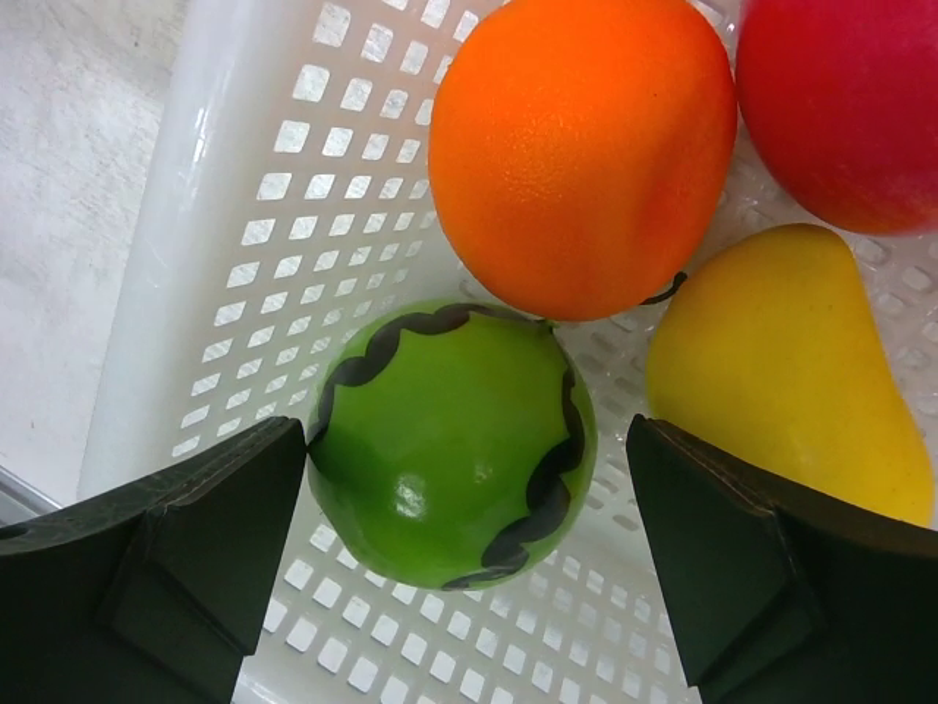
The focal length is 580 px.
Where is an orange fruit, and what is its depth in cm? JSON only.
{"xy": [579, 147], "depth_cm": 10.9}
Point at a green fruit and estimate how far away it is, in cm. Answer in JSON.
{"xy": [447, 448], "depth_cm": 12.2}
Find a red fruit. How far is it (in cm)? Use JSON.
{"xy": [858, 103], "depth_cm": 9.8}
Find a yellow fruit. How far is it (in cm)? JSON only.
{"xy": [792, 382], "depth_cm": 12.5}
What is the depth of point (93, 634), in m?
0.069
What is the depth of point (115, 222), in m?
0.234
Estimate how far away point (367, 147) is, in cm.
13.3
